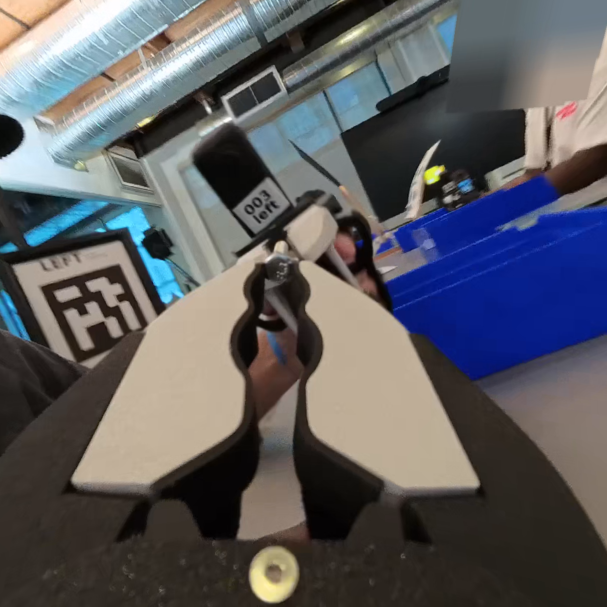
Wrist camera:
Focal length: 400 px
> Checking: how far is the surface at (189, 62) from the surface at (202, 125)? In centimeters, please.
140.9 centimeters
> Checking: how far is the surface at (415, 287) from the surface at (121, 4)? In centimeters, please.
295.0 centimeters
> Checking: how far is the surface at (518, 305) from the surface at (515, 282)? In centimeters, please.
2.3 centimeters
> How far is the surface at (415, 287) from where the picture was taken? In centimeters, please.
The depth is 60.0 centimeters.
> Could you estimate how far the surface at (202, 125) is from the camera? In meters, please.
The surface at (202, 125) sits about 4.585 meters away.
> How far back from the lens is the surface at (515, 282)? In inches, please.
The surface at (515, 282) sits about 15.4 inches away.
